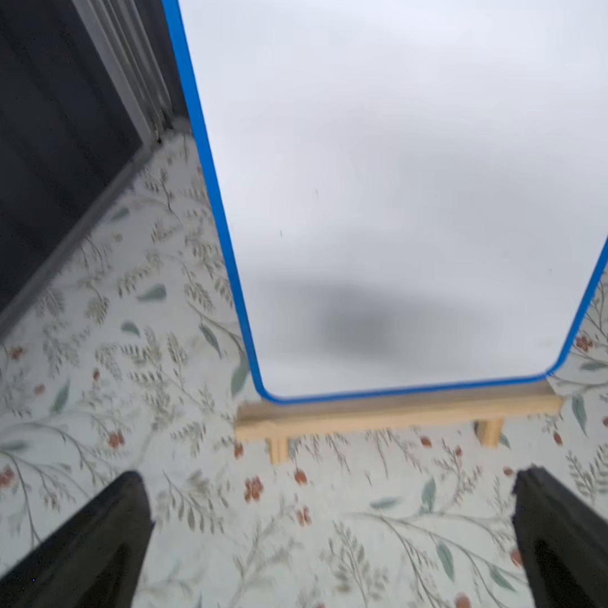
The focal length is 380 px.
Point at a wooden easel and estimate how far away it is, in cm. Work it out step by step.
Position in the image: (270, 421)
Opposite edges: (235, 436), (559, 410)
Apparent span = sqrt((559 - 235)^2 + (436 - 410)^2) = 325 px
Physical span: about 22.5 cm
Depth = focal length * physical span / apparent span = 380 * 22.5 / 325 = 26.3 cm
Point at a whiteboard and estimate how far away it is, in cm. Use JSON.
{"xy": [428, 90], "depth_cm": 16.2}
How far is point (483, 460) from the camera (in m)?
0.33
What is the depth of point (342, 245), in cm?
20.0
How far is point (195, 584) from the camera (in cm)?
28.3
